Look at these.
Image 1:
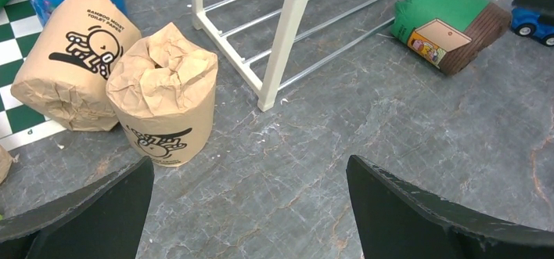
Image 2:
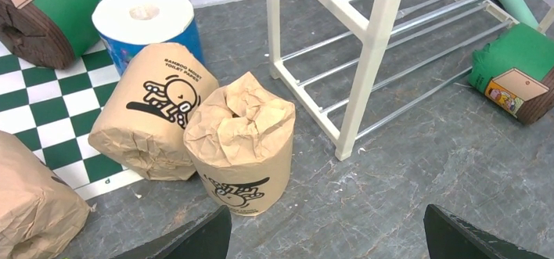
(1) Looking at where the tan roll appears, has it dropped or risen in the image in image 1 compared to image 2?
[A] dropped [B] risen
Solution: B
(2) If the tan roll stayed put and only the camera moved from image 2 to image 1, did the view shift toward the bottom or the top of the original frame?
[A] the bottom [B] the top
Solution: A
